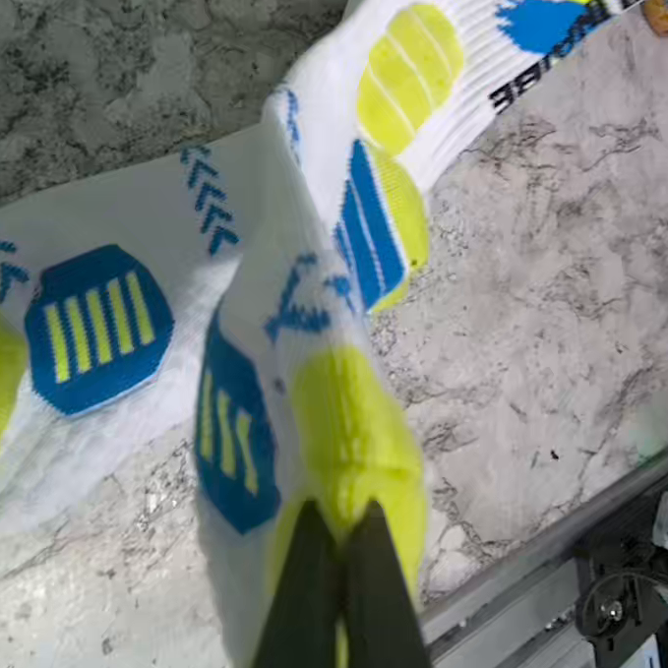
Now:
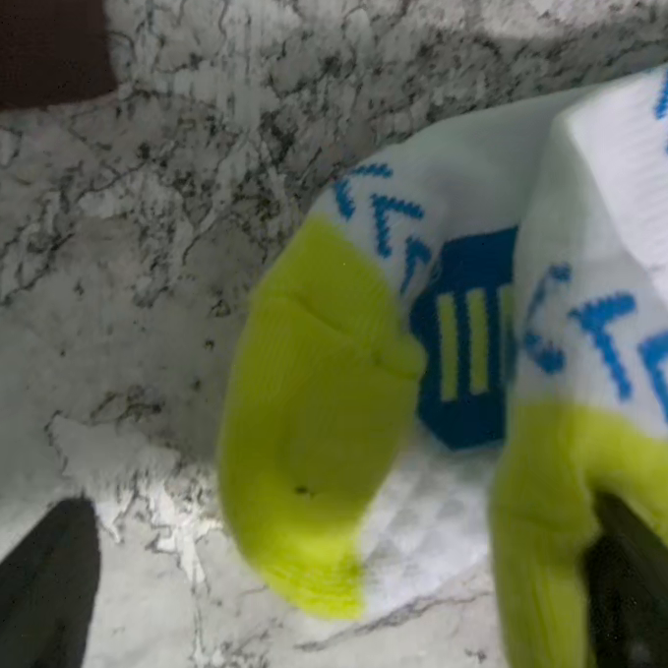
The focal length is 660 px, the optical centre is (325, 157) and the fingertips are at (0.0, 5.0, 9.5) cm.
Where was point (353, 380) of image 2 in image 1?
out of view
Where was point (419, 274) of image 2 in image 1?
[18, 289]
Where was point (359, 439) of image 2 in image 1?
out of view
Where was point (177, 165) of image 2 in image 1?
out of view
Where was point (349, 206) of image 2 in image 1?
out of view
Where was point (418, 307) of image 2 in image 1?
[30, 315]
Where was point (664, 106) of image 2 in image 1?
[185, 160]
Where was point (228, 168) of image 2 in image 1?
out of view
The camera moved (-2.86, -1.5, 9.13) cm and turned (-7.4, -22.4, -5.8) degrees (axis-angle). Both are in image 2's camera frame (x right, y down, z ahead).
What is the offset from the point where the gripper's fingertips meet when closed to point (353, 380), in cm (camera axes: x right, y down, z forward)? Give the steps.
In image 1: out of view, so can't triangulate
Depth ≈ 11.3 cm
Right of the camera ≈ 0.5 cm
Down from the camera ≈ 3.6 cm
From the fingertips = (right, down, depth) − fingertips = (0.5, 3.6, 11.3) − (0.0, 5.0, 9.5) = (0.5, -1.4, 1.8) cm
Would the fingertips close on that exact spot? no
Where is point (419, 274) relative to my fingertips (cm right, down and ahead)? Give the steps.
In image 1: (18, 289)
Lens distortion: small
With the camera's turn undone = (18, 289) rotated by (7.4, 22.4, 5.8) degrees = (292, 177)
Parallax in x = 292 − 419 = -127 px
Pixels from centre = 292 − 325 = -33 px
Depth = (focal length × move right − pixels from centre × move ahead) ÷ parallax = (660 × (-2.86) − (-33) × 9.13) ÷ (-127) = (-1887.6 − (-301.29)) ÷ (-127) = -1586.31 ÷ (-127) = 12.5 cm
Right of the camera = (x − centre x) × depth ÷ focal length = (419 − 325) × 12.5 ÷ 660 = 1.8 cm
Down from the camera = (y − centre y) × depth ÷ focal length = (274 − 157) × 12.5 ÷ 660 = 2.2 cm
From the fingertips = (right, down, depth) − fingertips = (1.8, 2.2, 12.5) − (0.0, 5.0, 9.5) = (1.8, -2.8, 3.0) cm
Would the fingertips close on that exact spot? no
